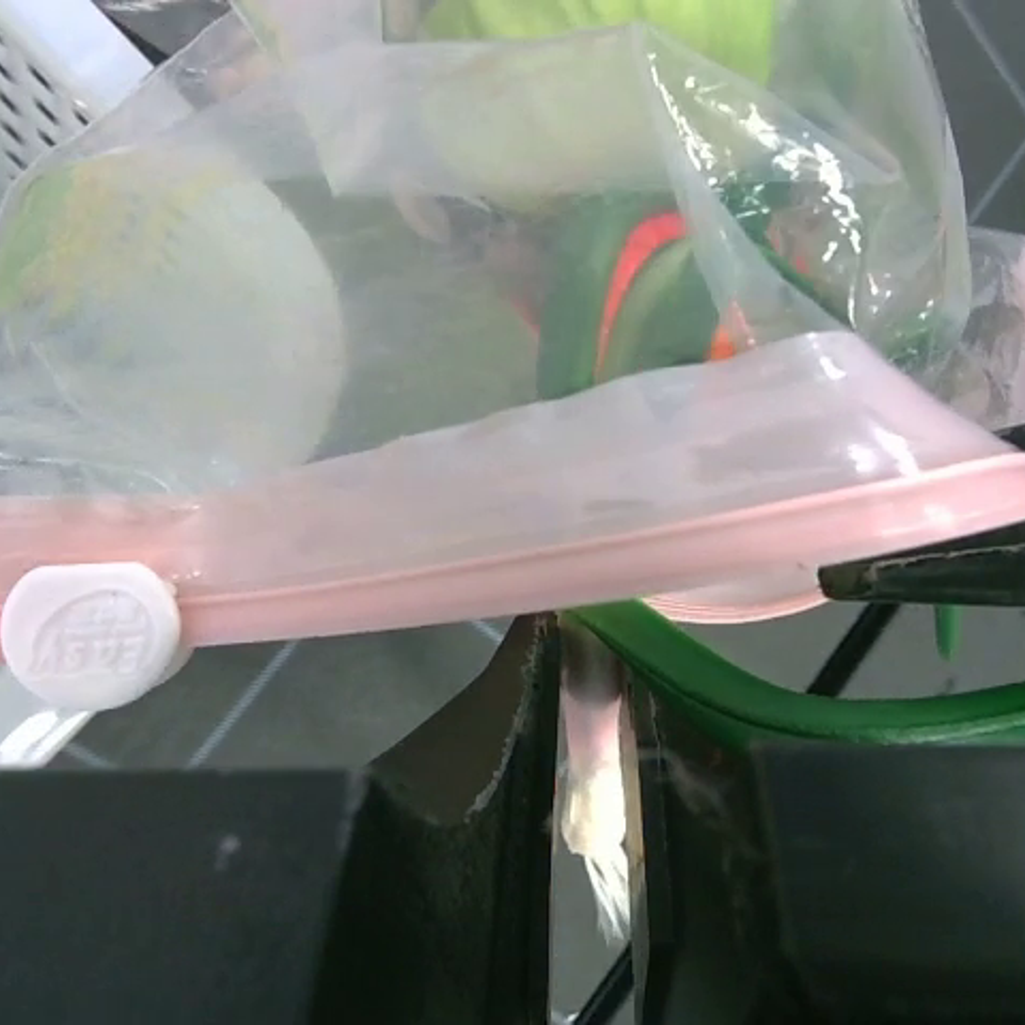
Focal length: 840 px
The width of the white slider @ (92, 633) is 1.7 cm.
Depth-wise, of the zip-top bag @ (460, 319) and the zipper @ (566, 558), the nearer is the zipper.
